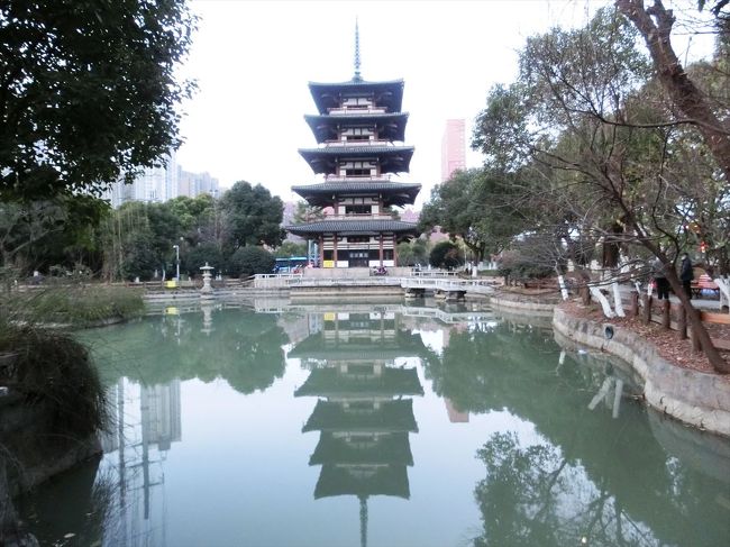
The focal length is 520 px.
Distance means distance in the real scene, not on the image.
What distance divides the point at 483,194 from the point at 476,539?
49.7 feet

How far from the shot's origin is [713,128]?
363 cm

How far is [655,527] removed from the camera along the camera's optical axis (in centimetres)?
373

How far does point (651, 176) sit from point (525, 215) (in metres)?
6.55

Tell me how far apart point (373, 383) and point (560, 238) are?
375cm

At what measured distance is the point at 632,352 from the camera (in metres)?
8.61

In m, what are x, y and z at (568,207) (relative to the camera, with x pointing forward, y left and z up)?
(6.39, -2.50, 0.81)

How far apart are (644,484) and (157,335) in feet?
44.5

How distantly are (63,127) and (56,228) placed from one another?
151 centimetres

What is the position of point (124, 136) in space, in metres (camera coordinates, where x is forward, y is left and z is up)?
(3.48, 1.61, 0.92)

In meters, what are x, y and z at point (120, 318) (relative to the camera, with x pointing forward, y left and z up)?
(17.11, 8.02, -1.48)

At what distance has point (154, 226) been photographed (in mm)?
33406

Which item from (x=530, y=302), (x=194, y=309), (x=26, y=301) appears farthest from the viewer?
(x=194, y=309)

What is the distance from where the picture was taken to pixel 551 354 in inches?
421

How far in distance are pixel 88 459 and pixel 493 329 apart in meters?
12.0

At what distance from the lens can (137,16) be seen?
11.2 feet

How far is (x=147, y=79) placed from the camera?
11.4 feet

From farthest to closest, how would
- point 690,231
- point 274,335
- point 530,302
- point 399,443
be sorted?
1. point 530,302
2. point 274,335
3. point 690,231
4. point 399,443

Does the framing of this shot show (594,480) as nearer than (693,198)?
Yes

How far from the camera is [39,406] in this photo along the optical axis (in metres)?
3.91

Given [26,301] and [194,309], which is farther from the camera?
[194,309]

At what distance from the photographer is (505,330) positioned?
1460 centimetres

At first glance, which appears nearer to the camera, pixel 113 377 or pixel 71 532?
pixel 71 532
